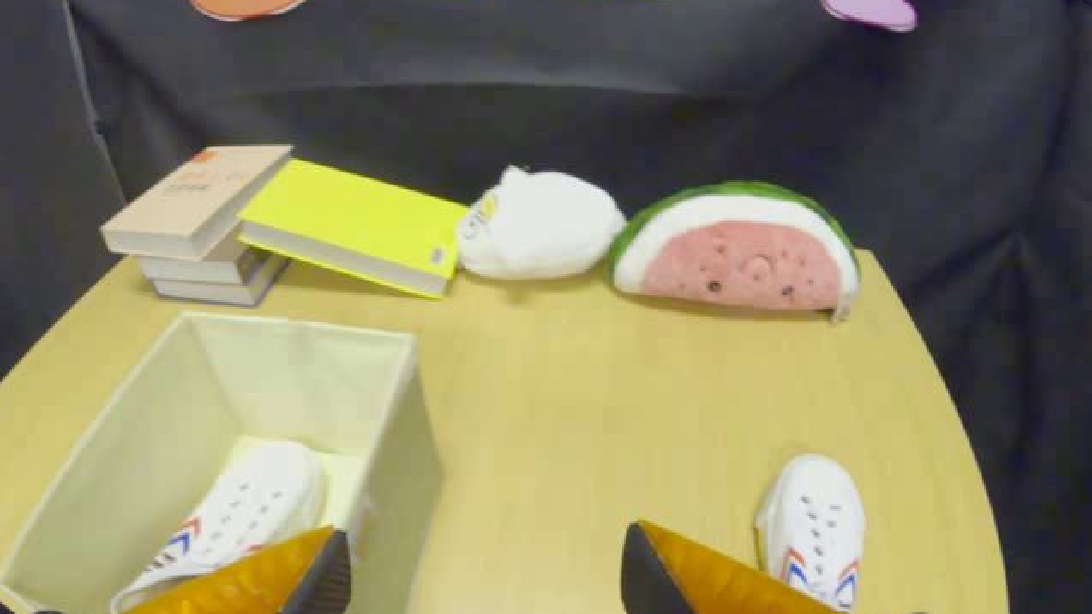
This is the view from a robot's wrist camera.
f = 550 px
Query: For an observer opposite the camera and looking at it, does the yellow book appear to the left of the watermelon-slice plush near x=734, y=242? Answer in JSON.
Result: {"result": "no"}
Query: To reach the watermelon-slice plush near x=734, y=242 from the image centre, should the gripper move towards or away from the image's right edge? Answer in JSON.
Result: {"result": "towards"}
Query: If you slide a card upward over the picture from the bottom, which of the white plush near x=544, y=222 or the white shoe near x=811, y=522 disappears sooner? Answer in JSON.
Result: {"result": "the white shoe"}
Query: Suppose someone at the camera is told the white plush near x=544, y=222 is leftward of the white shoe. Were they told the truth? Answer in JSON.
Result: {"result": "yes"}
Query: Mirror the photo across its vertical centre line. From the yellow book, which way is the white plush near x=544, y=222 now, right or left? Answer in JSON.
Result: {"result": "left"}
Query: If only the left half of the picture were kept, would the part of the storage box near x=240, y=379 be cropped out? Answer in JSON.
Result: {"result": "no"}
